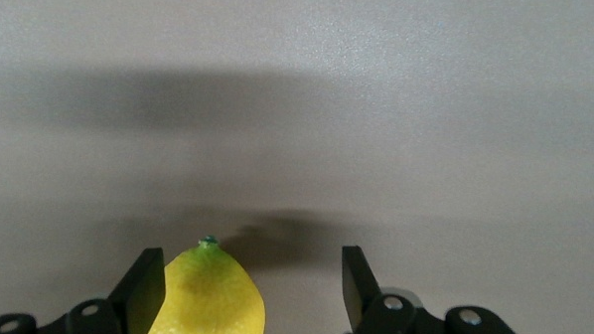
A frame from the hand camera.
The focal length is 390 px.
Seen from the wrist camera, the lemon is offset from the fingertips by 0.016 meters to the left.
